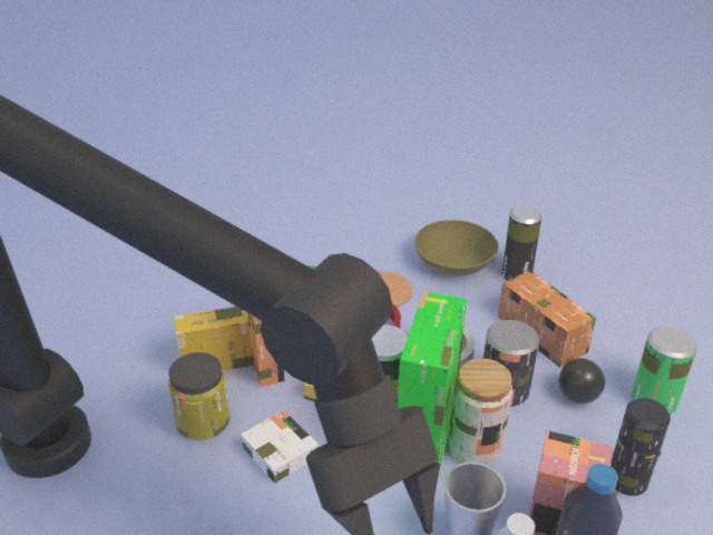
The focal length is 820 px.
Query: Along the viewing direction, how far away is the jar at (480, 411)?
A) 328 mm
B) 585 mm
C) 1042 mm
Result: C
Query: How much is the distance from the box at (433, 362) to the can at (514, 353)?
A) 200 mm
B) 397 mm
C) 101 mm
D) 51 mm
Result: A
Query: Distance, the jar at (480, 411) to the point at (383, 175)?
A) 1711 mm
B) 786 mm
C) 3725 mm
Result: B
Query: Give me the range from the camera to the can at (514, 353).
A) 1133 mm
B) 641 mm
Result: A
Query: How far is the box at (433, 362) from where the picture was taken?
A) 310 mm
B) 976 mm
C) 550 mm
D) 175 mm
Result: B
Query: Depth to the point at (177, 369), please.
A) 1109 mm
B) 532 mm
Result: A
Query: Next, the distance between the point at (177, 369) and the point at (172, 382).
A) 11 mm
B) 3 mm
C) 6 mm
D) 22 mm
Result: D
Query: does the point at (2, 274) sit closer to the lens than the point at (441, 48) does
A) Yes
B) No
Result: A
